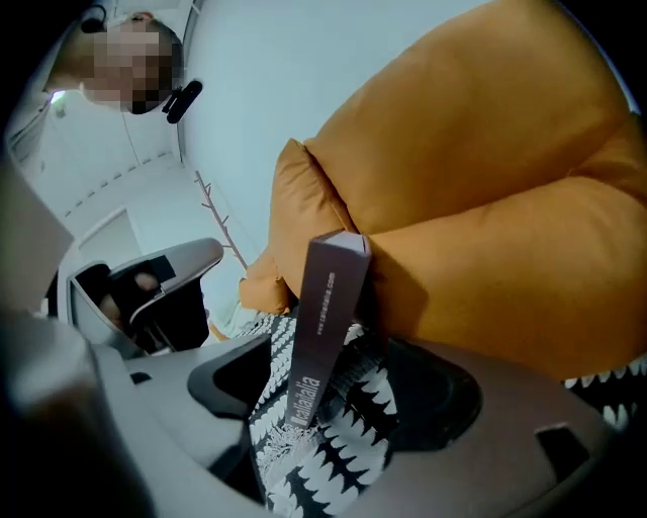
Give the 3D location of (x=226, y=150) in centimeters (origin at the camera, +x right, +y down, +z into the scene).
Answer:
(-68.1, -74.5, 82.3)

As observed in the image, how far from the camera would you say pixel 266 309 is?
67.0 cm

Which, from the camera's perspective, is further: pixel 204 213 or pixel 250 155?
pixel 204 213

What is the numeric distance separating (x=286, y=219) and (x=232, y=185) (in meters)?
1.129

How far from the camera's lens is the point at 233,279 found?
115.6cm

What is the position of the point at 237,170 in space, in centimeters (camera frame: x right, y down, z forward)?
(-60.1, -59.5, 87.6)

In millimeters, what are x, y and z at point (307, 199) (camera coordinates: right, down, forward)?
(-29, -98, 248)

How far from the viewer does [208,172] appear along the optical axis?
1221 mm

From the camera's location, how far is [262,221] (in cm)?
102.4

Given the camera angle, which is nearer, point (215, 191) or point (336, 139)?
point (336, 139)

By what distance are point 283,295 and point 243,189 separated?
81.8 centimetres

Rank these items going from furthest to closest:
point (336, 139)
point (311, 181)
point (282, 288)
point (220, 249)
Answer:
point (282, 288)
point (311, 181)
point (336, 139)
point (220, 249)

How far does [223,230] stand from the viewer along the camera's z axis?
114.2cm

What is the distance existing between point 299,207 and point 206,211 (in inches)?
84.02

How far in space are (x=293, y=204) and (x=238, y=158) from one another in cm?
91.1

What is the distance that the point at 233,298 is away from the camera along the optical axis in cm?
97.0

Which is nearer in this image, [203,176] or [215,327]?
[215,327]

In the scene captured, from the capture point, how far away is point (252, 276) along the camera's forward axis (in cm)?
83.1

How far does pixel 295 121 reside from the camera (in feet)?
1.491

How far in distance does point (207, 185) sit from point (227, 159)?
0.485 m

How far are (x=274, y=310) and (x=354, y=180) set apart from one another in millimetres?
623

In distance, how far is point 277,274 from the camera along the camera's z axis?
26.58 inches

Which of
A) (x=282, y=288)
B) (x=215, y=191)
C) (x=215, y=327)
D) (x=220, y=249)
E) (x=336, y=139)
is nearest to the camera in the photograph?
(x=220, y=249)
